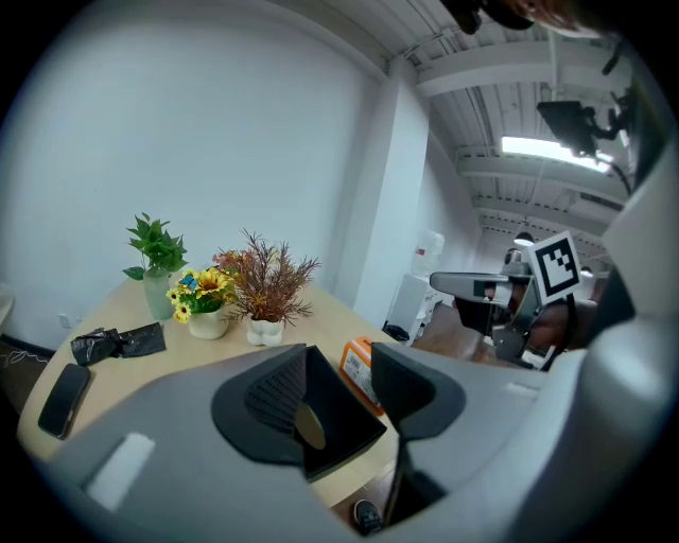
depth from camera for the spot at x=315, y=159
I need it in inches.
36.6 in
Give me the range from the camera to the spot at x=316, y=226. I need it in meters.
1.098 m
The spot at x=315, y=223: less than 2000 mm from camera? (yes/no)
yes
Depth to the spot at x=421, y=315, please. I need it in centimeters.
162.1 cm
